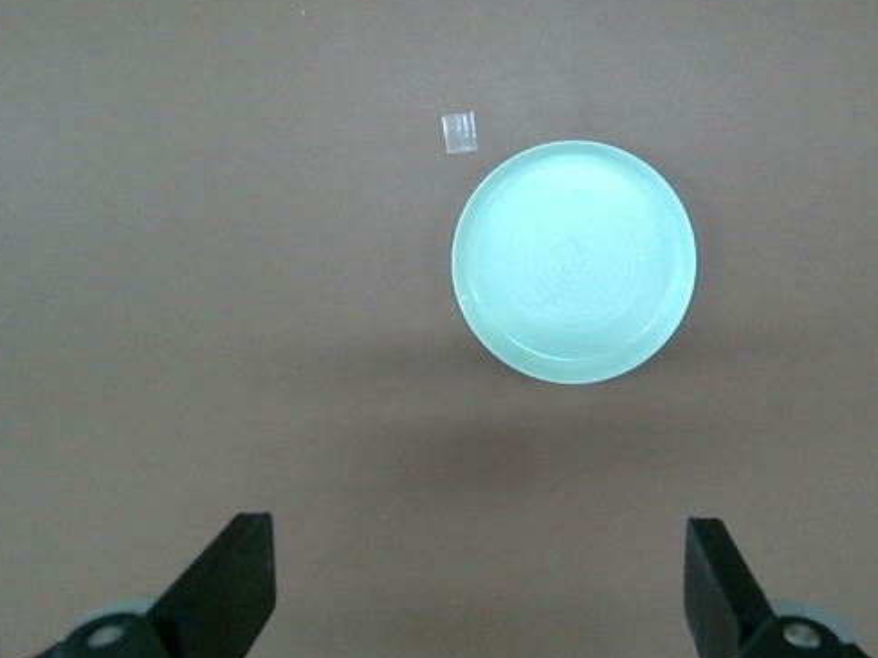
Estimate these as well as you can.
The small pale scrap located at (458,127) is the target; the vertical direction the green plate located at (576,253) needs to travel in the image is up.
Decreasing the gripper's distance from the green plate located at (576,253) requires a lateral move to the right.
